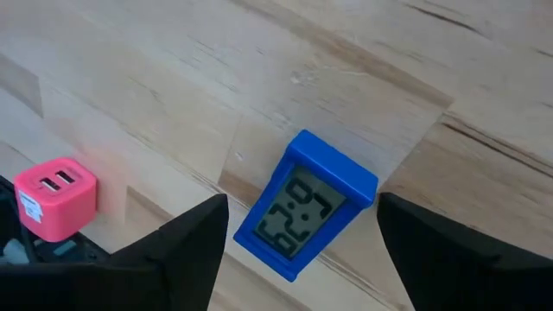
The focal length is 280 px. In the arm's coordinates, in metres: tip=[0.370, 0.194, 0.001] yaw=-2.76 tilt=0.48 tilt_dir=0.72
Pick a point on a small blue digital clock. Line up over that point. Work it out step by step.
Small blue digital clock: pixel (305, 205)
Going straight down, the gripper lands at: (309, 201)
Gap right in the image ≈ 0.000 m
Gap up in the image ≈ 0.000 m
Image right, in the arm's axes = (cos(yaw), sin(yaw)) = (cos(-2.76), sin(-2.76)) = (-0.928, -0.372)
Image up, in the arm's axes = (-sin(yaw), cos(yaw)) = (0.372, -0.928)
Move = gap right × image right + gap up × image up = 0.000 × (-0.928, -0.372) + 0.000 × (0.372, -0.928) = (0.000, 0.000) m
New position = tip + move = (0.370, 0.194) + (0.000, 0.000) = (0.370, 0.194) m
Length of the move = √(0.000² + 0.000²) = 0.000 m
Lined up before moving (within 0.02 m)? 0.000 < 0.02, so yes
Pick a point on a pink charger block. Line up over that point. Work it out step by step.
Pink charger block: pixel (54, 197)
Going straight down, the gripper lands at: (309, 201)
Gap right in the image ≈ -0.150 m
Gap up in the image ≈ -0.033 m
Image right, in the arm's axes = (cos(yaw), sin(yaw)) = (cos(-2.76), sin(-2.76)) = (-0.928, -0.372)
Image up, in the arm's axes = (-sin(yaw), cos(yaw)) = (0.372, -0.928)
Move = gap right × image right + gap up × image up = -0.150 × (-0.928, -0.372) + (-0.033) × (0.372, -0.928) = (0.127, 0.086) m
New position = tip + move = (0.370, 0.194) + (0.127, 0.086) = (0.497, 0.280) m
Length of the move = √(0.127² + 0.086²) = 0.153 m
Lined up before moving (within 0.02 m)? 0.153 ≥ 0.02, so no
